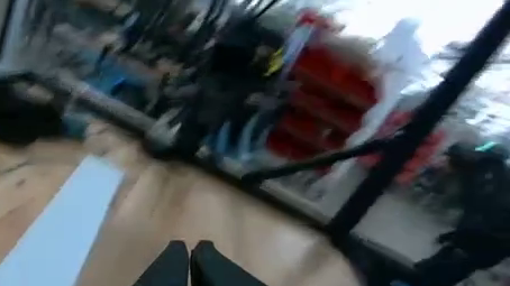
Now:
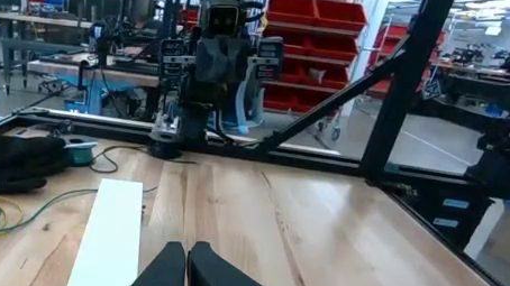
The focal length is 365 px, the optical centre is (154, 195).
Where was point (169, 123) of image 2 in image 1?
[169, 127]
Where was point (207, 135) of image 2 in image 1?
[200, 149]
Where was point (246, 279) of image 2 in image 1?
on the gripper
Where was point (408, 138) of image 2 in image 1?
[383, 218]
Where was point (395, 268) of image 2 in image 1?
out of view
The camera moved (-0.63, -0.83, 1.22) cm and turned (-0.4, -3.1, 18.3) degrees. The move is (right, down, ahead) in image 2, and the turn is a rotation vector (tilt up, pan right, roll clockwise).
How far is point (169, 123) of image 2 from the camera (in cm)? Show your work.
Match in image 1: (169, 127)
Lens distortion: small
Without the rotation = (169, 127) rotated by (0.4, 3.1, -18.3) degrees = (166, 120)
Parallax in x = 166 − 169 = -3 px, too small to triangulate
Depth ≈ 71.2 cm
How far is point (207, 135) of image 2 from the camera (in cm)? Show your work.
Match in image 1: (200, 149)
Lens distortion: small
Without the rotation = (200, 149) rotated by (0.4, 3.1, -18.3) degrees = (203, 131)
Parallax in x = 203 − 207 = -4 px, too small to triangulate
Depth ≈ 75.5 cm
